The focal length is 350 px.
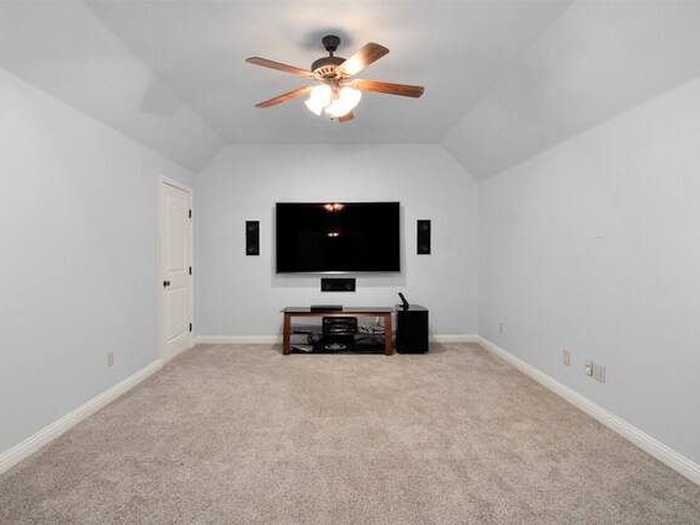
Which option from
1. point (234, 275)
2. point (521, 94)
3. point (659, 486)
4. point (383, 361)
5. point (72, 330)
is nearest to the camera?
point (659, 486)

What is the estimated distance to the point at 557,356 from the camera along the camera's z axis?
310cm

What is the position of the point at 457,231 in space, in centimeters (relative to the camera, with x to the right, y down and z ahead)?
(144, -42, 481)

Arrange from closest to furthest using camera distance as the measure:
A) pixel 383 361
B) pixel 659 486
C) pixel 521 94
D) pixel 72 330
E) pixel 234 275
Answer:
pixel 659 486, pixel 72 330, pixel 521 94, pixel 383 361, pixel 234 275

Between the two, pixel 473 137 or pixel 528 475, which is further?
pixel 473 137

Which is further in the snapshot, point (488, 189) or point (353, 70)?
point (488, 189)

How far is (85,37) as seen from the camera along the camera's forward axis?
211cm

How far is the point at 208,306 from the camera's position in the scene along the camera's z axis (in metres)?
4.67

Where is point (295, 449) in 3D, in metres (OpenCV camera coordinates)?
(-0.34, 1.14, 2.16)

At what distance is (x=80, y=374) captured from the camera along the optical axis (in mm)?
2550

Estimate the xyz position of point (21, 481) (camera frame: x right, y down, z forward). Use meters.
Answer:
(-1.74, 1.16, 1.83)

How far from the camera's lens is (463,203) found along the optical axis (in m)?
4.81

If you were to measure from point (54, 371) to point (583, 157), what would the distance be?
408 cm

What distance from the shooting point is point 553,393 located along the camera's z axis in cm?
306

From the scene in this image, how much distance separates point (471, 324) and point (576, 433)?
8.04 feet

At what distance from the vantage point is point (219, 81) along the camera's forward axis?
9.75ft

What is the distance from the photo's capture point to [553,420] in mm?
2557

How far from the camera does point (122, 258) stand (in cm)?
309

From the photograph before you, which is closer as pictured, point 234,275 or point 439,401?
point 439,401

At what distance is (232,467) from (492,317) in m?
3.47

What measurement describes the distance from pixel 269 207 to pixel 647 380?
408 centimetres

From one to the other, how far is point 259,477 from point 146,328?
2.27 m

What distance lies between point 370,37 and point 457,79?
991 millimetres
